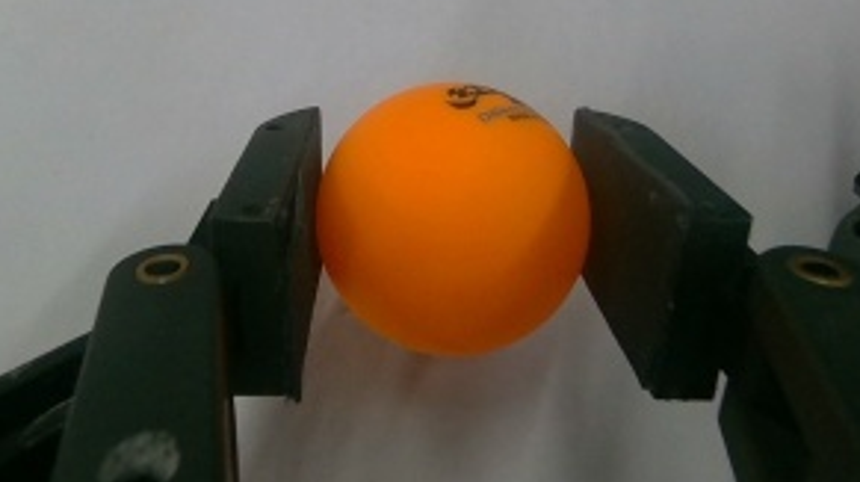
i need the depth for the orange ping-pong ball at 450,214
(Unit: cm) Depth: 7.9 centimetres.
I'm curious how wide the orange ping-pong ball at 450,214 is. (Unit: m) Best guess: 0.037 metres.
